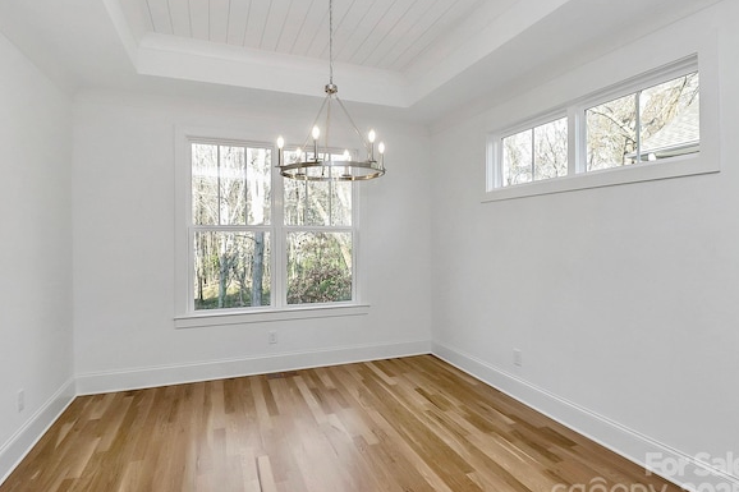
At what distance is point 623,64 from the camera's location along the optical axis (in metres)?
2.45

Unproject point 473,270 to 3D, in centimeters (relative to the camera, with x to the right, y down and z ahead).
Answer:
(103, 24, 382)

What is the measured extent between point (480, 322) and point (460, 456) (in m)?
1.59

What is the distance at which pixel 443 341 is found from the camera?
432 centimetres

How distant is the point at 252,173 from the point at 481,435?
3111 millimetres

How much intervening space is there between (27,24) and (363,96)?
243 centimetres

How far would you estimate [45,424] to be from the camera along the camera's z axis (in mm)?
2670

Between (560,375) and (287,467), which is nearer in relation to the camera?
(287,467)

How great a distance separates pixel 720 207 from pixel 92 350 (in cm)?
455

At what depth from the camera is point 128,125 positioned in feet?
11.3

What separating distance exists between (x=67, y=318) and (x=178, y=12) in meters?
2.55

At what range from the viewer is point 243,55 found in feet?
11.0

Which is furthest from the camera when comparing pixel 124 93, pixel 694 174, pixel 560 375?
pixel 124 93

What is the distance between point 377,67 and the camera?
3.72 m

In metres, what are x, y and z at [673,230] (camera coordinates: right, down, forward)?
(1.70, -0.08, 2.17)

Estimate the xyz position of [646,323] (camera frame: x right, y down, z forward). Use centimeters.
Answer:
(165, 47, 230)

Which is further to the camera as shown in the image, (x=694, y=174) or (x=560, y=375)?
(x=560, y=375)

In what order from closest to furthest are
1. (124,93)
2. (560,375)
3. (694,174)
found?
(694,174)
(560,375)
(124,93)

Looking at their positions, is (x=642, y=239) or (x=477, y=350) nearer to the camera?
(x=642, y=239)

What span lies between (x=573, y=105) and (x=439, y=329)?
2.60 metres

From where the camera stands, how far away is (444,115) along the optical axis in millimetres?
4110

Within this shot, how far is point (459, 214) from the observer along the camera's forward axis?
403 cm

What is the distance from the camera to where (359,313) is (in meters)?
4.26
